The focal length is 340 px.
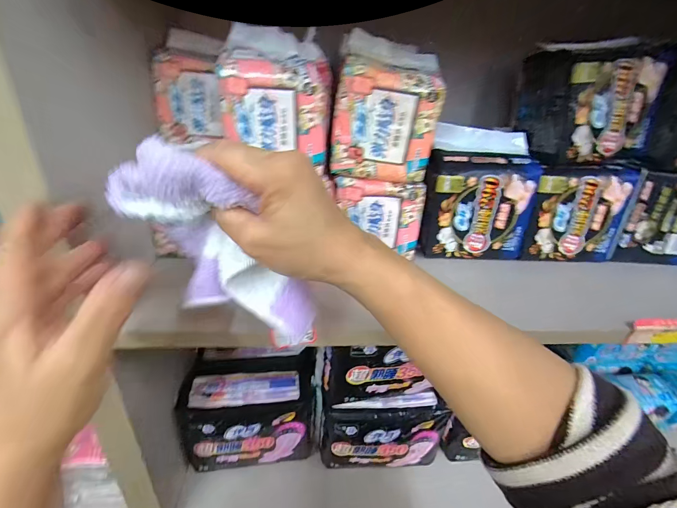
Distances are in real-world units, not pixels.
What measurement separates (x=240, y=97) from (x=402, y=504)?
546 mm

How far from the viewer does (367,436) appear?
450mm

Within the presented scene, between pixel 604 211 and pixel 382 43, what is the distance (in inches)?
12.20

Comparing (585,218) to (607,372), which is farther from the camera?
(607,372)

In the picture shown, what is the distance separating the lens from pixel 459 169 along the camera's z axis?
14.39 inches

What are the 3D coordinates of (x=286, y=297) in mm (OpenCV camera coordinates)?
(-36, 30, 240)

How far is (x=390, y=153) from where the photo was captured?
1.090 feet

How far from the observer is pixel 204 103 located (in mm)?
365

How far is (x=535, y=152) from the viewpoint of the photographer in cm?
39.1

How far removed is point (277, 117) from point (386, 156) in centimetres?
10.7

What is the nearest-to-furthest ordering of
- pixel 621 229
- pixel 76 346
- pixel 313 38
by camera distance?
pixel 76 346 → pixel 313 38 → pixel 621 229

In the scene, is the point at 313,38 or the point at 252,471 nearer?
the point at 313,38

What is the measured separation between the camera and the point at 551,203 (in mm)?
383

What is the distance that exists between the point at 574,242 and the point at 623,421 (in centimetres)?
27.1

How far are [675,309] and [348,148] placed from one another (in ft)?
1.71

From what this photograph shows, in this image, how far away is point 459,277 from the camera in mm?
655

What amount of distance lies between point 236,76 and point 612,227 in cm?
44.0

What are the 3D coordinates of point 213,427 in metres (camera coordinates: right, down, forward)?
(-0.157, 0.218, 0.434)

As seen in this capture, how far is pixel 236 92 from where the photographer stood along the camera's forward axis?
301mm

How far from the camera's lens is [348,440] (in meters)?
0.45

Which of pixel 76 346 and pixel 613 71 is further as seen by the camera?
pixel 613 71

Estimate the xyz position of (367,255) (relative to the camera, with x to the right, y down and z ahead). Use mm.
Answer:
(18, 1, 209)

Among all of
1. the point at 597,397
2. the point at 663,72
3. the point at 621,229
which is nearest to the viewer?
the point at 597,397
